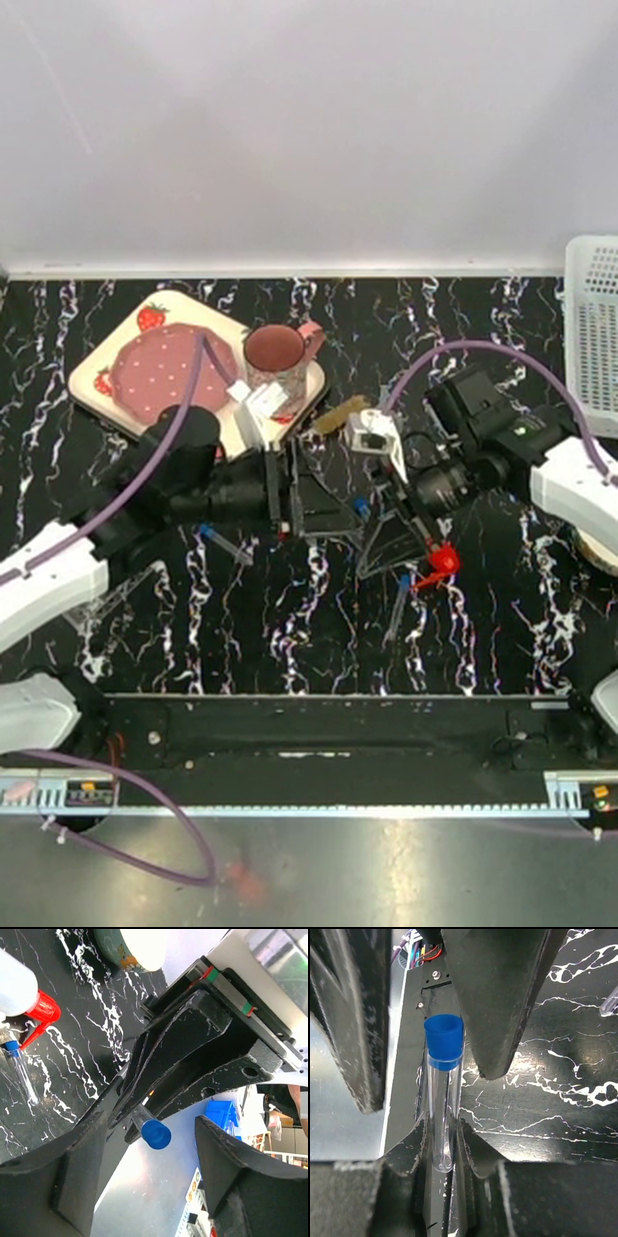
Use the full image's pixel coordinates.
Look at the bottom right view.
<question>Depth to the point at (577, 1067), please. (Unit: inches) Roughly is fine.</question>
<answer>It's roughly 12 in from the lens.</answer>
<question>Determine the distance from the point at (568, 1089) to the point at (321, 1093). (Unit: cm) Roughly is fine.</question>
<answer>The distance is about 47 cm.</answer>
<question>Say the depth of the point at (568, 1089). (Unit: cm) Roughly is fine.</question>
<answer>About 29 cm from the camera.</answer>
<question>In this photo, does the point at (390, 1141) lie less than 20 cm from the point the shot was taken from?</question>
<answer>Nope</answer>
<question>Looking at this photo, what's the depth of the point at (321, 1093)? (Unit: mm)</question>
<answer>505 mm from the camera.</answer>
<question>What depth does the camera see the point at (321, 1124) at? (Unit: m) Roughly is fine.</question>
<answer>0.48 m.</answer>
